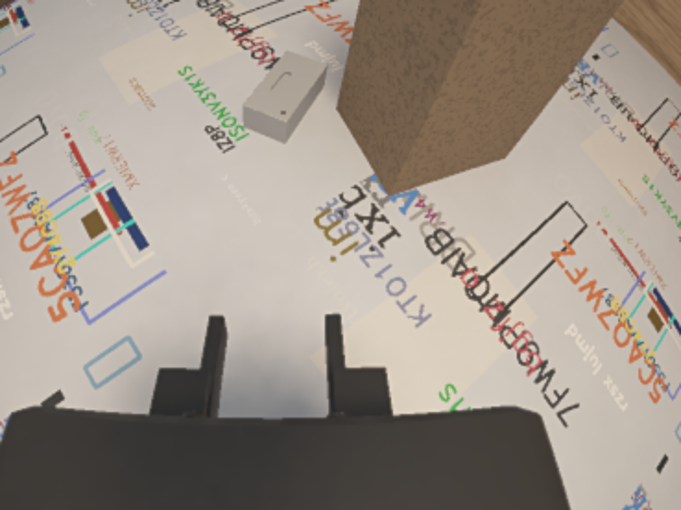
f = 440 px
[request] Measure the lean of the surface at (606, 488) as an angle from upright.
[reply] 90°.
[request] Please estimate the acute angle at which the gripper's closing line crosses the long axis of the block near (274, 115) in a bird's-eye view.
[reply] 64°.
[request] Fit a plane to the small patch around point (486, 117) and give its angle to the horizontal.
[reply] 90°.
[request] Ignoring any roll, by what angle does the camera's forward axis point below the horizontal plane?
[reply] 65°.
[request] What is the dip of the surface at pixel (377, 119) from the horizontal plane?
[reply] 90°.
